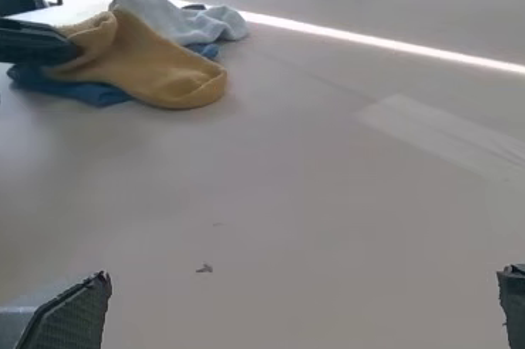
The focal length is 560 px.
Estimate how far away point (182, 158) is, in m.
0.377
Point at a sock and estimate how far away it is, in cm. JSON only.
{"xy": [212, 24], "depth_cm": 55.4}
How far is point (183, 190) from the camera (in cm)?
34.1
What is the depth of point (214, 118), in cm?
42.4
